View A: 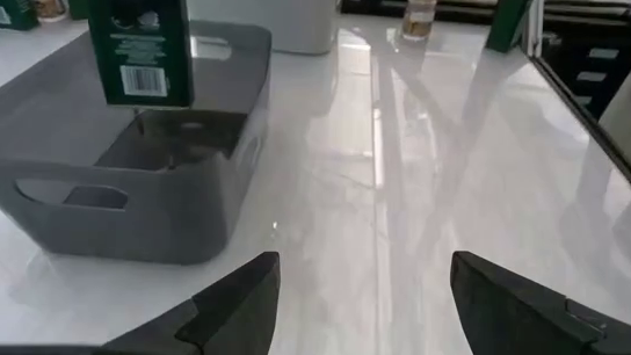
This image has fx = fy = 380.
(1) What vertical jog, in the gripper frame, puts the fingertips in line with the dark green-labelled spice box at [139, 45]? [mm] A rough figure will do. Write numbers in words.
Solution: up sixty-eight millimetres
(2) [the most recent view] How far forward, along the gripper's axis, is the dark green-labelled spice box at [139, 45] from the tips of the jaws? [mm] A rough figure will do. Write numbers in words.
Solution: one hundred sixty-six millimetres
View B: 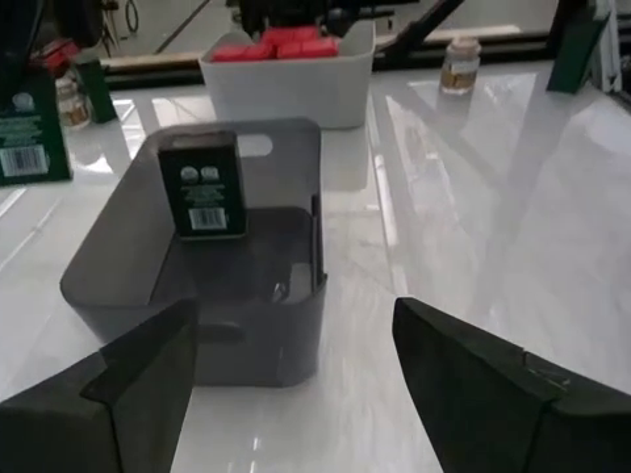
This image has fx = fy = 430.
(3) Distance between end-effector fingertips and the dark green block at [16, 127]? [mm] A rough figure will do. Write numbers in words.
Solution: two hundred seventy-five millimetres
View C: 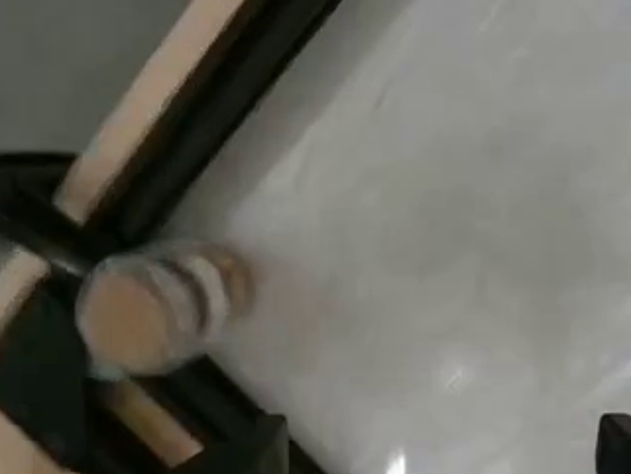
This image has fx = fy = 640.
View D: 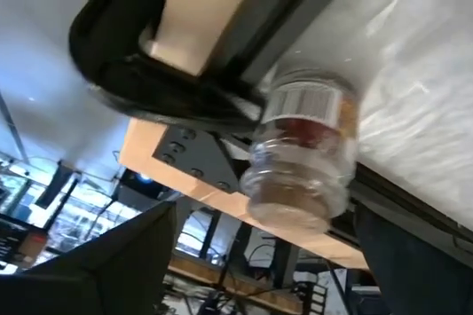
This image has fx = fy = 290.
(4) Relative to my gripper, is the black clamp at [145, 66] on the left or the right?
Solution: left
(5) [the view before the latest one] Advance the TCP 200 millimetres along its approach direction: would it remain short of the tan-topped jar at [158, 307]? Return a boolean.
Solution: false
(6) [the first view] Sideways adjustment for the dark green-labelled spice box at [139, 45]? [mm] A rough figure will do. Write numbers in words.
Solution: left one hundred thirty-seven millimetres
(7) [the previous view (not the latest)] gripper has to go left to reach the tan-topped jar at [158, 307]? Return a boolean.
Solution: true
